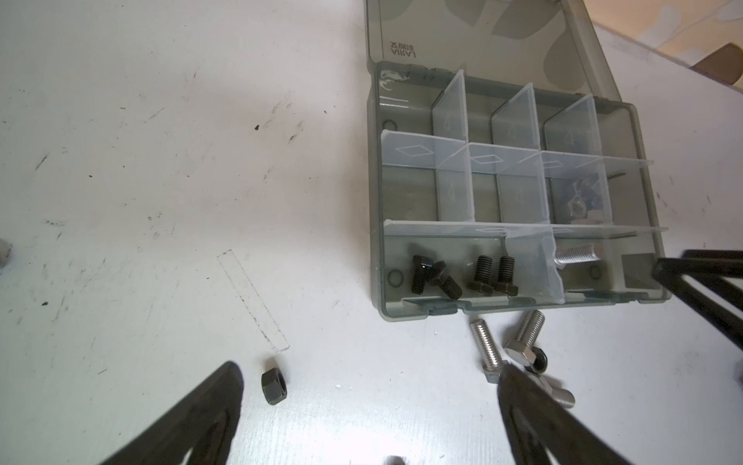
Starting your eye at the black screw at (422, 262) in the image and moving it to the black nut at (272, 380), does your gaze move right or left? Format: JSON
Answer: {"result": "left"}
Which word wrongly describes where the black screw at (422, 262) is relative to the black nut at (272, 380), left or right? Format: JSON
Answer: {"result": "left"}
